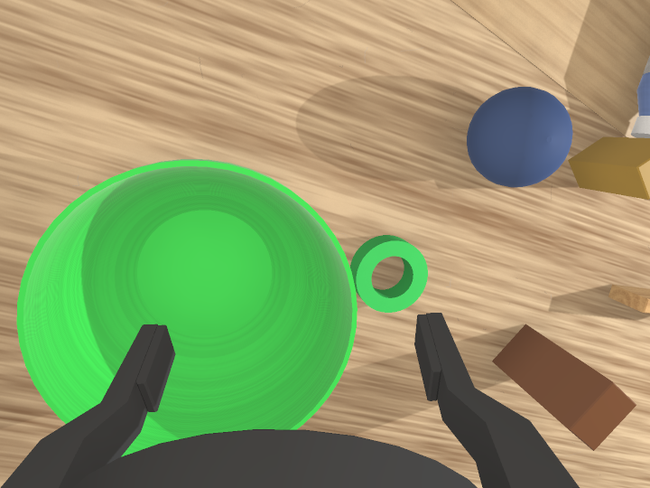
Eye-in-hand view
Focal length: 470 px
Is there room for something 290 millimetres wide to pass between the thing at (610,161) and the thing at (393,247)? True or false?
false
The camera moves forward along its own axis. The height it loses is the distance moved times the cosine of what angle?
around 18 degrees
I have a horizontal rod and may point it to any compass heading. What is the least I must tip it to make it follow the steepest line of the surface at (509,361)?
around 90 degrees
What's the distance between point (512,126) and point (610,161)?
around 95 millimetres
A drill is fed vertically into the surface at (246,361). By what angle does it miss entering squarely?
around 54 degrees
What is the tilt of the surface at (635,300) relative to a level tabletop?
around 90 degrees
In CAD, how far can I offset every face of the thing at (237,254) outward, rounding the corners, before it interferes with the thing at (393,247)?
around 35 millimetres
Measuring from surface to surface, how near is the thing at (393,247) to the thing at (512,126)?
around 68 millimetres
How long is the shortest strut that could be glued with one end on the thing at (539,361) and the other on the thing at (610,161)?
around 119 millimetres
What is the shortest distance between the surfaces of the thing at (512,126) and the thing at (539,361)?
around 127 millimetres
